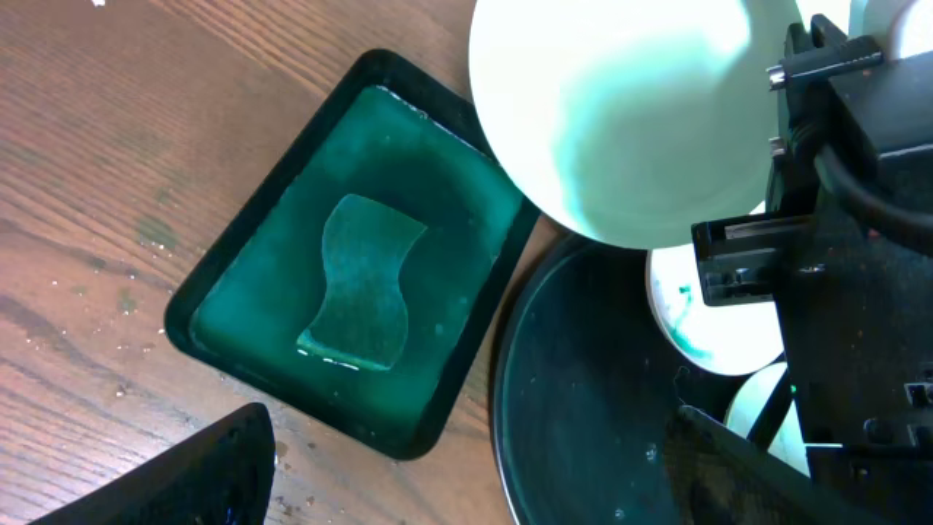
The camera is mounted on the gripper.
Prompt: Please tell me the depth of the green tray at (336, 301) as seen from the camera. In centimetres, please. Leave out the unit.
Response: 34.4

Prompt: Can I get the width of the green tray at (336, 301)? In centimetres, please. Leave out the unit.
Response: 20.0

